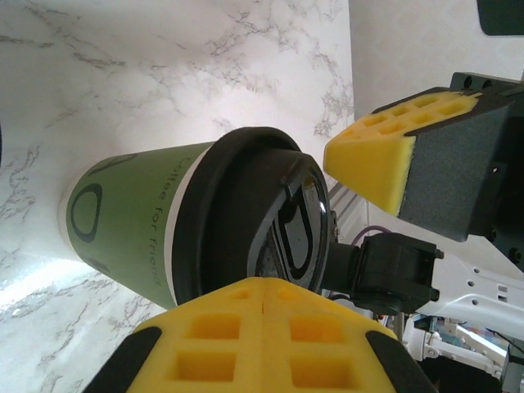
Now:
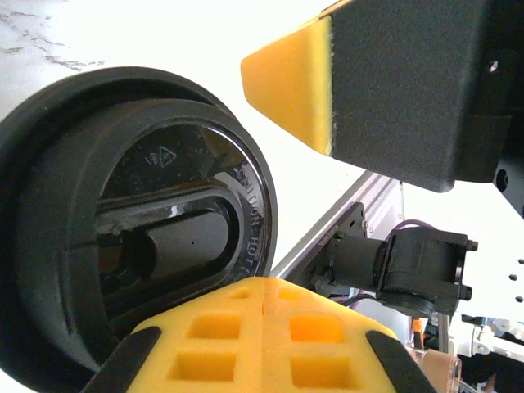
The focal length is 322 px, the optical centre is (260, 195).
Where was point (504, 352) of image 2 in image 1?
[451, 355]
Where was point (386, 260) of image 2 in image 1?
[359, 264]
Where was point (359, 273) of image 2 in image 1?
[334, 275]
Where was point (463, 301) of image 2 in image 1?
[430, 302]
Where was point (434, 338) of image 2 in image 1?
hidden
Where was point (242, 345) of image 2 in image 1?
on the gripper
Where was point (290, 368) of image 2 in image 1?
on the gripper
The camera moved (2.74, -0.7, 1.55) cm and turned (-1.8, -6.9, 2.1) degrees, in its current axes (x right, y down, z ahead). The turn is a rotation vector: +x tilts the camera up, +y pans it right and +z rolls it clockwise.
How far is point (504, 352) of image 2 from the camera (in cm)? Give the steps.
In image 1: (451, 355)
Lens distortion: small
Corrected for the turn = (451, 355) rotated by (1.8, 6.9, -2.1) degrees = (510, 347)
Parallax in x = 510 - 504 = 6 px, too small to triangulate
Depth by eye ≈ 105.2 cm
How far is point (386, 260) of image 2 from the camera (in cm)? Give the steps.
In image 1: (359, 264)
Lens distortion: small
Corrected for the turn = (359, 264) rotated by (1.8, 6.9, -2.1) degrees = (405, 252)
Parallax in x = 405 - 386 = 19 px
Pixels from centre = 405 - 260 = 145 px
Depth = (focal length · move right - pixels from centre · move ahead) / parallax = (322 · 2.74 - 145 · 1.55) / 19 = (882.28 - 224.75) / 19 = 657.53 / 19 = 34.6 cm
